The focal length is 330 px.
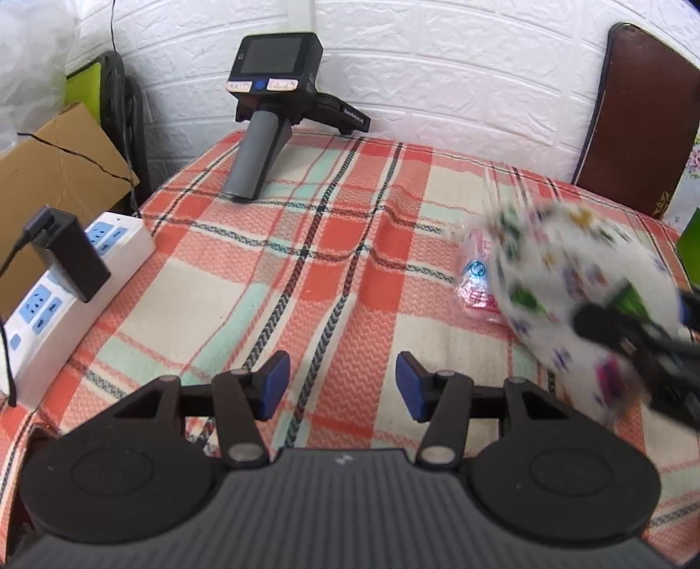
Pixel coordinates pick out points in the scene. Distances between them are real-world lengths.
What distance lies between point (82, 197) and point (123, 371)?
270 millimetres

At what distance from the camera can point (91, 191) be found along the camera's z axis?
307 mm

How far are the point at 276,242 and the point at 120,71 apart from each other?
0.41 metres

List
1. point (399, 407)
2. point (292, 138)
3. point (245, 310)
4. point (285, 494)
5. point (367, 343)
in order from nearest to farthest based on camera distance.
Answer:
point (285, 494) → point (399, 407) → point (367, 343) → point (245, 310) → point (292, 138)

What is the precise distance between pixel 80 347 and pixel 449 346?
0.835 feet

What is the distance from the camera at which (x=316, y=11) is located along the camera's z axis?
0.29m

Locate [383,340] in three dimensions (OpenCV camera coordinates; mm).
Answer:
(25, 34, 188)

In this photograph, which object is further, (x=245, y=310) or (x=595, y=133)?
(x=595, y=133)

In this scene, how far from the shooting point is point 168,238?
25.2cm

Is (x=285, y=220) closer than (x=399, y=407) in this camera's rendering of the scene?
No

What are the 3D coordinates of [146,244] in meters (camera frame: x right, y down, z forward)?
(-0.159, -0.030, 0.233)

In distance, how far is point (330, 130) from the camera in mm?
386

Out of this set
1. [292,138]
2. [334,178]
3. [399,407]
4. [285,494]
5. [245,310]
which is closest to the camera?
[285,494]

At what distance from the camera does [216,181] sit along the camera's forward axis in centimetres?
31.1

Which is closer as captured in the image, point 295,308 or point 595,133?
point 295,308

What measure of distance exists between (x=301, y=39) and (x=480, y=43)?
0.20 metres

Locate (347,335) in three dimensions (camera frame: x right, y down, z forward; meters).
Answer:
(0.004, 0.031, 0.190)

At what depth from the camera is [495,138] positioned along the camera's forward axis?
1.155 ft

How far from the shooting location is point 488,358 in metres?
0.18

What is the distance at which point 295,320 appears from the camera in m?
0.20

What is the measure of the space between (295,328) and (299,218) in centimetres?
10.5

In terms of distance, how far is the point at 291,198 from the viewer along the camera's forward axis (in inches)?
11.22

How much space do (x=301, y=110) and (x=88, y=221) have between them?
283mm
